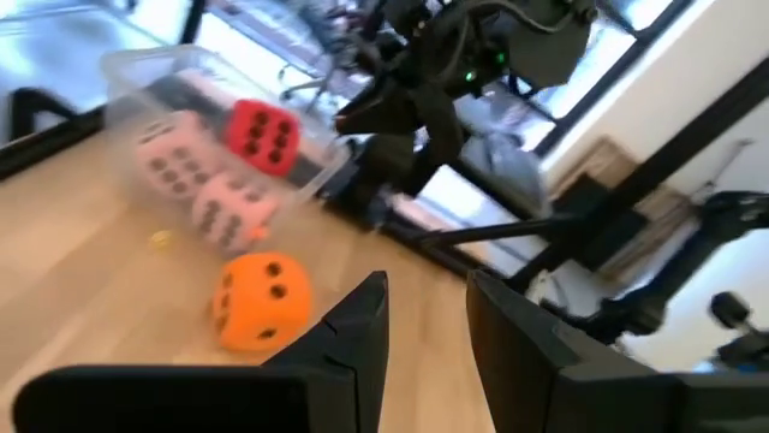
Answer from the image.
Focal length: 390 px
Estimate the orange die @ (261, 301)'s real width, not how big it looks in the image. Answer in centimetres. approx. 10.6 cm
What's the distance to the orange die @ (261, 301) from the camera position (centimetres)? approx. 38.5 cm
